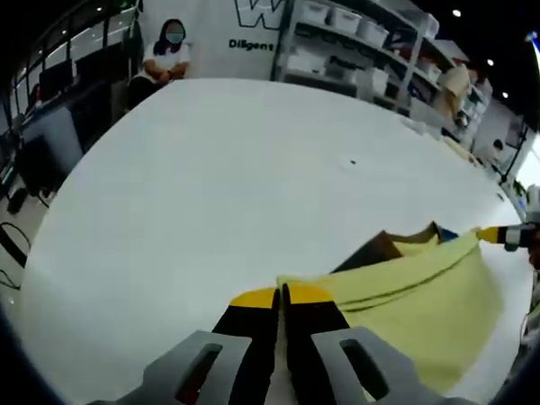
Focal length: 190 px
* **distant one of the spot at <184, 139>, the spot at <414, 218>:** spot at <184, 139>
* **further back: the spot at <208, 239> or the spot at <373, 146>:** spot at <373, 146>
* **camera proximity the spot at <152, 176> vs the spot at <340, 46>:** spot at <152, 176>
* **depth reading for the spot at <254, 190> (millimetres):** 212
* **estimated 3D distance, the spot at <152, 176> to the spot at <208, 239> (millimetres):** 120
